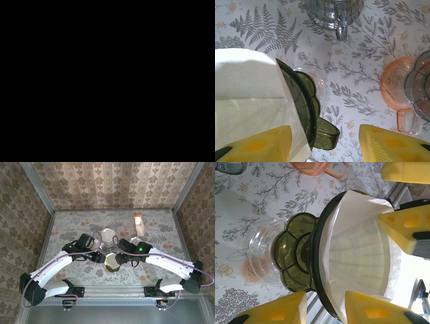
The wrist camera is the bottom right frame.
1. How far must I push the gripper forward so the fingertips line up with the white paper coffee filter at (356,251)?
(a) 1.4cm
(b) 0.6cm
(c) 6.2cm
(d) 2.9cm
(c)
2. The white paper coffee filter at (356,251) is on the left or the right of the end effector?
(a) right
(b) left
(a)
